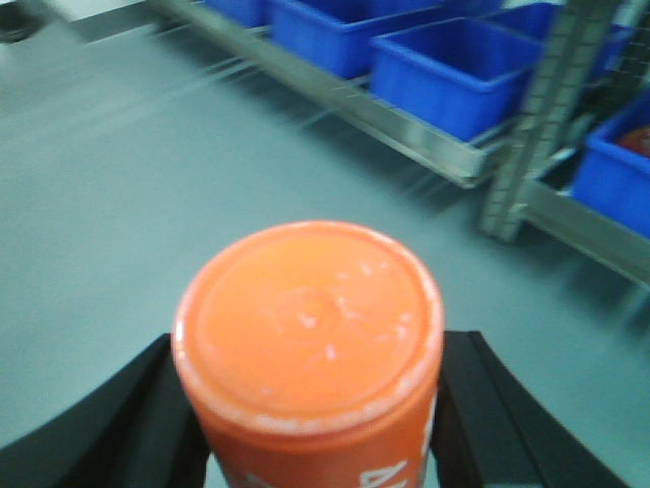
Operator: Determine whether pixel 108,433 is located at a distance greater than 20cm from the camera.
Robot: no
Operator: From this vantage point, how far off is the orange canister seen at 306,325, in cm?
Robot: 9.6
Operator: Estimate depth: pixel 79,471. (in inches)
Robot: 2.9
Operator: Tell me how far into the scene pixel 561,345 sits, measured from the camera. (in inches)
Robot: 49.2
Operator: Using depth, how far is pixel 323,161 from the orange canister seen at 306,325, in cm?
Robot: 170.0
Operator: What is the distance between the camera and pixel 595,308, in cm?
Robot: 132.3
